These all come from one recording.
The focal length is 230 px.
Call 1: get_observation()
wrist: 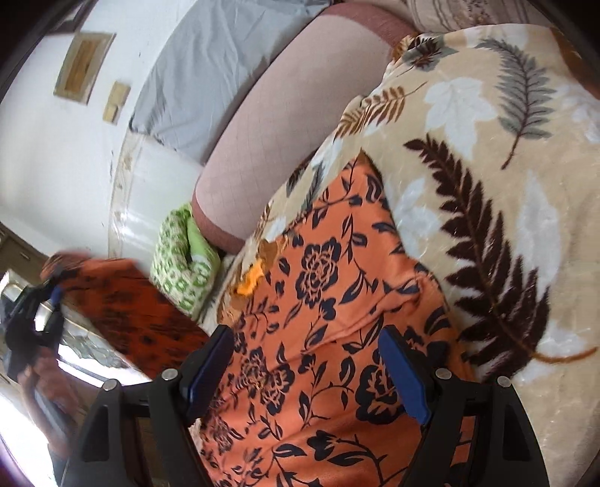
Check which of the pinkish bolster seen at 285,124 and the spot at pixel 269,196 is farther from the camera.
the spot at pixel 269,196
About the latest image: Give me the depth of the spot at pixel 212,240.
65.0 centimetres
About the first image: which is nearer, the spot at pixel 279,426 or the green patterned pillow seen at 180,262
the spot at pixel 279,426
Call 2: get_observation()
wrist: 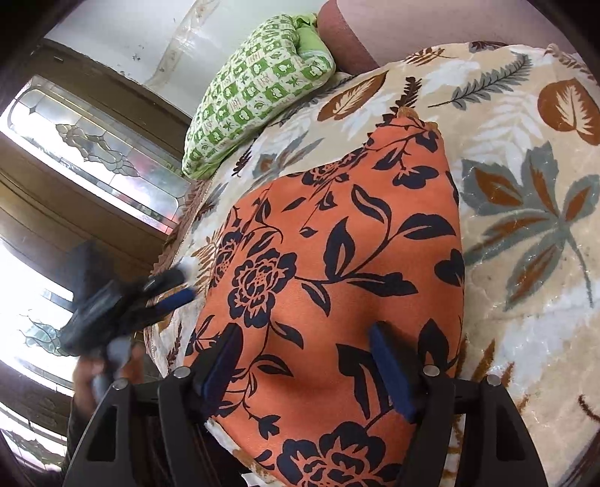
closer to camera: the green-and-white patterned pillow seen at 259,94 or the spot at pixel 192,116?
the green-and-white patterned pillow seen at 259,94
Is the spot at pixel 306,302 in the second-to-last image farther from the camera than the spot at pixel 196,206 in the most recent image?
no
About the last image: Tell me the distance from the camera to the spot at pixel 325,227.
16.1 centimetres
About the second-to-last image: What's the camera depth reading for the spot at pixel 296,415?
18.9 centimetres
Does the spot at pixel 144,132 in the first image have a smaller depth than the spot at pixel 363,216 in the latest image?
no
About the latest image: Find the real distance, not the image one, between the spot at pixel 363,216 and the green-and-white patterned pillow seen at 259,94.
44.6 centimetres
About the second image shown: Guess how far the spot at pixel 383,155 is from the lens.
15.6 centimetres
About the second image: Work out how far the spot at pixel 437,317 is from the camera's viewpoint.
9.5 centimetres
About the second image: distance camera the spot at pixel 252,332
16.1 centimetres
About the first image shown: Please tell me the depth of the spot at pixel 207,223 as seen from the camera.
61.9 centimetres
